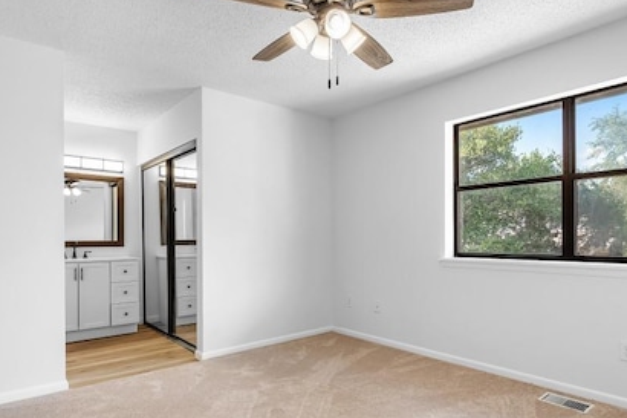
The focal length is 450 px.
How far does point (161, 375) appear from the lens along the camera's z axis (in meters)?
3.52

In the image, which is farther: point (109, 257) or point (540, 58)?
point (109, 257)

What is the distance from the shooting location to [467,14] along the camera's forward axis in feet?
8.97

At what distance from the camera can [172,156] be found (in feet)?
15.5

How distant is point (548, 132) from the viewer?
11.1 feet

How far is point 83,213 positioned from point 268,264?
2448 mm

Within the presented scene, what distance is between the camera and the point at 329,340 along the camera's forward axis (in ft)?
15.1

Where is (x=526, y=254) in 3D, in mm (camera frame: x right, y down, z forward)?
(1655, 356, 3469)

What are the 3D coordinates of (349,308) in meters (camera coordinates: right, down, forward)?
(0.39, 1.08, 4.84)

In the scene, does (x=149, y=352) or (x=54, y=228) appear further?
(x=149, y=352)

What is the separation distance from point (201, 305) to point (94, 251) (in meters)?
2.09

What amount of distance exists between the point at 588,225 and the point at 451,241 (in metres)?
1.11

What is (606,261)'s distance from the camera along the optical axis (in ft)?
9.80

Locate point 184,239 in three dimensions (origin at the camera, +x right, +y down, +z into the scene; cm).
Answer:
(-147, 35, 509)

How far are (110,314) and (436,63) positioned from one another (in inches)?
164

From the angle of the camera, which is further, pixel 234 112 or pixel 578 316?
pixel 234 112

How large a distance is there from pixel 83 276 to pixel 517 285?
4226 millimetres

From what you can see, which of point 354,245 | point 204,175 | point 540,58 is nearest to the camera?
point 540,58

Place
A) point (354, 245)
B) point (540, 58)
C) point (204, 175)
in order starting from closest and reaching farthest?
point (540, 58) → point (204, 175) → point (354, 245)

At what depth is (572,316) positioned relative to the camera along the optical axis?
3054 mm

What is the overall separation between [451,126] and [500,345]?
1.86 metres

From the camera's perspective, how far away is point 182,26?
2.88m

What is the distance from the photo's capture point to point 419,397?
3031 mm
